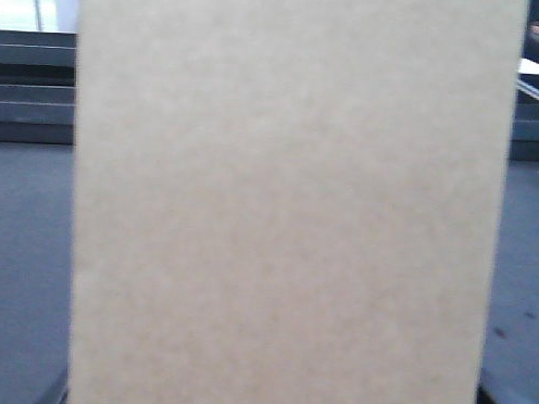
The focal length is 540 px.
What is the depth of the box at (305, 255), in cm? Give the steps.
Real size ≈ 6.2 cm
Endpoints: (73, 249), (492, 260)
Size in the image = sqrt((492 - 73)^2 + (260 - 249)^2) = 419 px
Distance = focal length * real size / size in the image = 540 * 6.2 / 419 = 8.0 cm
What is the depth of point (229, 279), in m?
0.080
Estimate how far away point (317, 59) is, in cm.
7.6
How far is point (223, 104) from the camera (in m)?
0.077
